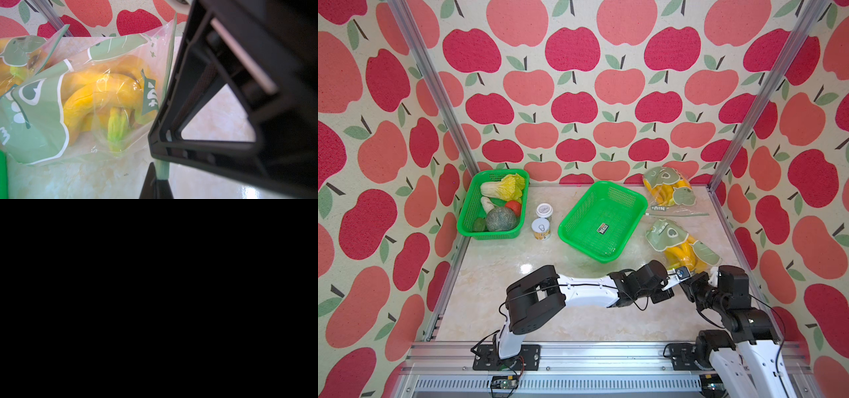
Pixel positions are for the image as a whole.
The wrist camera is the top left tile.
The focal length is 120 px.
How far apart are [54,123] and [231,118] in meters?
0.270

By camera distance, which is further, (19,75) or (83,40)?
(83,40)

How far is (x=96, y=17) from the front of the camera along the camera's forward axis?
0.448 meters

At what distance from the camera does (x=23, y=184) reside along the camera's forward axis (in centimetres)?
22.3

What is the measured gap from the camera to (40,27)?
472mm

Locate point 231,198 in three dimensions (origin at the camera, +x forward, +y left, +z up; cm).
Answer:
(16.7, -9.6, -12.1)

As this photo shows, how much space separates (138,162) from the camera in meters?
0.209

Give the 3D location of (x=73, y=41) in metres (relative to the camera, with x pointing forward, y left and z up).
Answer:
(0.442, 0.308, 0.196)

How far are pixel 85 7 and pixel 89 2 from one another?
0.109ft

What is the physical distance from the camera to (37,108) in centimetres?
16.1

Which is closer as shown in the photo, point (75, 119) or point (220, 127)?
point (75, 119)

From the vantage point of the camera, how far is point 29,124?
16.4 centimetres

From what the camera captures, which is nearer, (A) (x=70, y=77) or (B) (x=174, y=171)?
(A) (x=70, y=77)

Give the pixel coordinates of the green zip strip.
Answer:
[170, 52]

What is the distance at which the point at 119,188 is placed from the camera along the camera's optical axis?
7.68 inches

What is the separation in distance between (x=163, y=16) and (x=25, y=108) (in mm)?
386

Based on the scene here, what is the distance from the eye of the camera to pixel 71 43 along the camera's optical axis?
43.6 centimetres

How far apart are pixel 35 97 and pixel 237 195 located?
291mm
